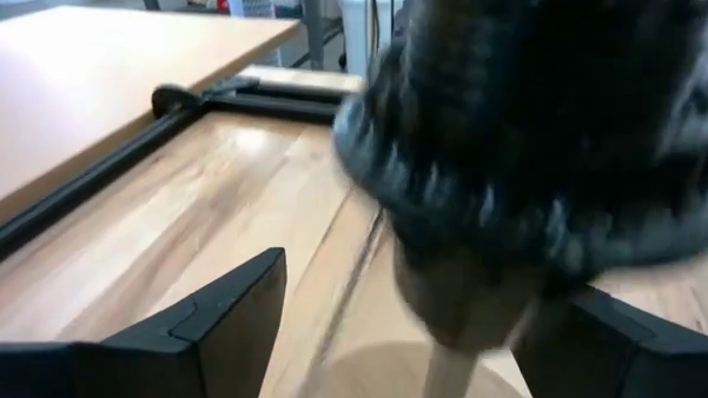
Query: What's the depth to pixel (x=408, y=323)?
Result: Roughly 27 cm.
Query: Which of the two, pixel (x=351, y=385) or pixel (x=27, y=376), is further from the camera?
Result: Pixel (x=351, y=385) is more distant.
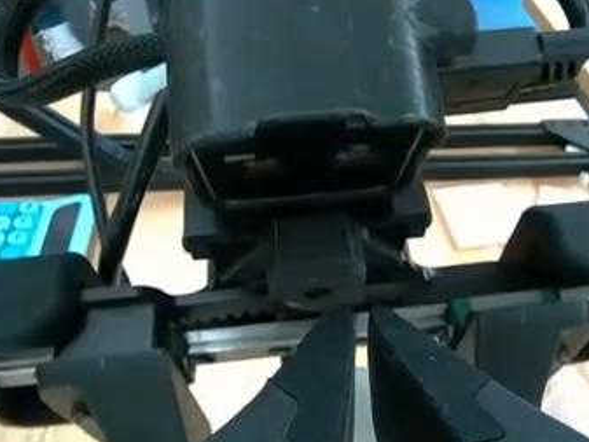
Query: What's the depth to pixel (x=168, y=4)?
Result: Roughly 10 cm.
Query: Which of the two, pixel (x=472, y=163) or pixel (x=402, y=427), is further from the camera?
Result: Pixel (x=472, y=163) is more distant.
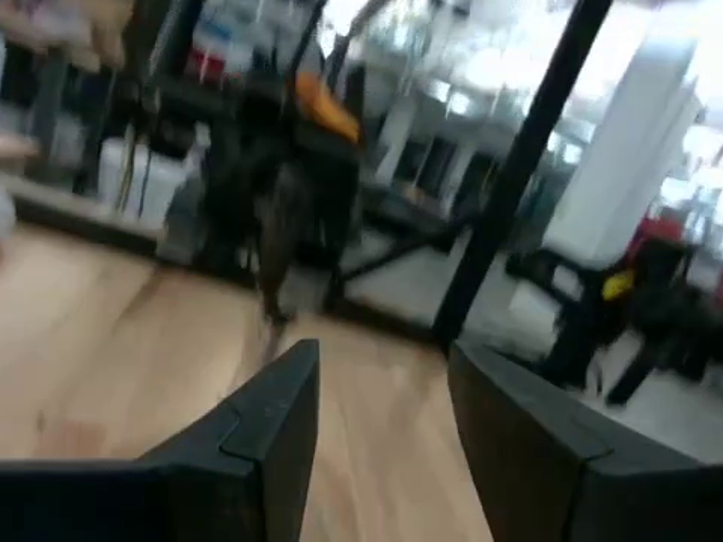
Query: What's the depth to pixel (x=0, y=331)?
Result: Roughly 40 cm.
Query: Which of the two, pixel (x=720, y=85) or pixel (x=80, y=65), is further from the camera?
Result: Pixel (x=720, y=85) is more distant.
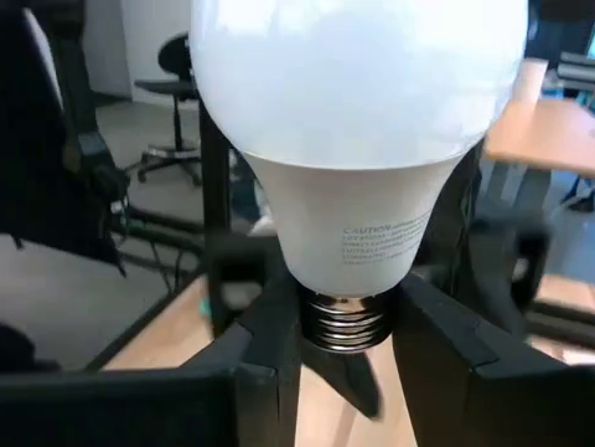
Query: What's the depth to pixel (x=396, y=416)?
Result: Roughly 44 cm.
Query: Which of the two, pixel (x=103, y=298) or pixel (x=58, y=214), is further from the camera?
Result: Pixel (x=103, y=298) is more distant.
